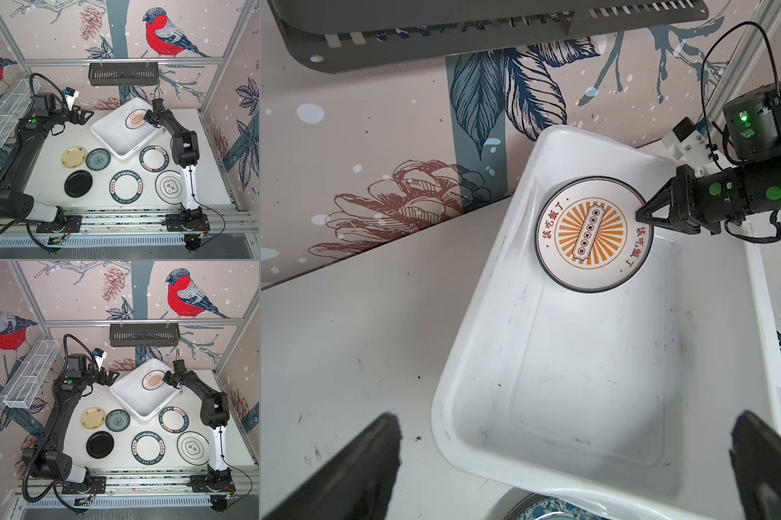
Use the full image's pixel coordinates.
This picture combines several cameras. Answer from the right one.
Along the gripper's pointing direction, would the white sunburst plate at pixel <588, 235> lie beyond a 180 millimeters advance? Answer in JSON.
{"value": true}
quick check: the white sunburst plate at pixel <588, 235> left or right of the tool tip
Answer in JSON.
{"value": "right"}
